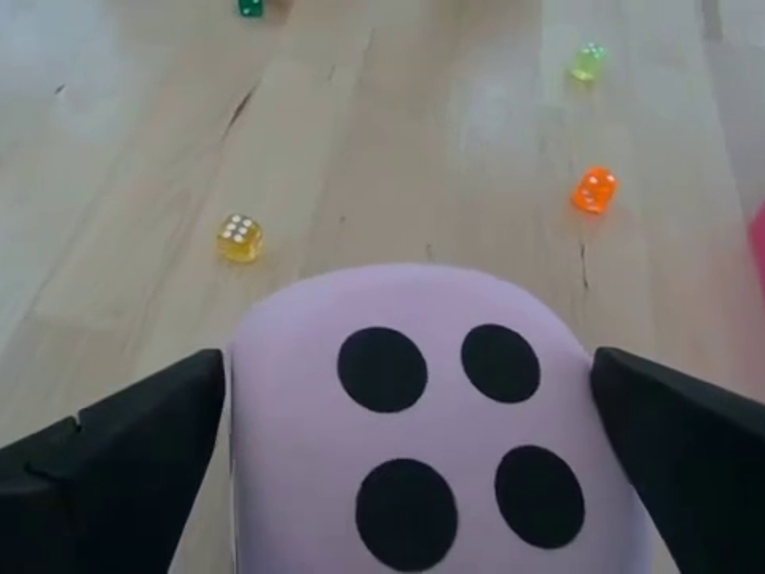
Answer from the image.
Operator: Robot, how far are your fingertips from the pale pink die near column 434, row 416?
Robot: 14 millimeters.
